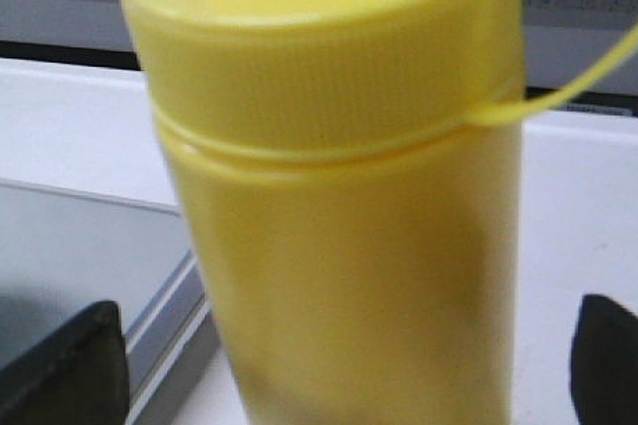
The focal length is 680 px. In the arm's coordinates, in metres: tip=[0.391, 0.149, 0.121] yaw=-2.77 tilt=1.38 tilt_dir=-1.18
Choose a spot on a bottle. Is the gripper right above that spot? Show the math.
Bottle: at (340, 194)
Where the gripper would land: (365, 350)
Error right in the picture: about 0.000 m
Error up in the picture: about -0.002 m
Picture right, in the arm's axes = (cos(yaw), sin(yaw)) = (cos(-2.77), sin(-2.77)) = (-0.932, -0.363)
Picture up, in the arm's axes = (-sin(yaw), cos(yaw)) = (0.363, -0.932)
Move = error right * picture right + error up * picture up = 0.000 * (-0.932, -0.363) + (-0.002) * (0.363, -0.932) = (-0.001, 0.002) m
Target = tip + move = (0.391, 0.149) + (-0.001, 0.002) = (0.390, 0.151) m
Length of the move = sqrt((-0.001)^2 + 0.002^2) = 0.002 m
Lined up (within 0.02 m)? 0.002 < 0.02, so yes
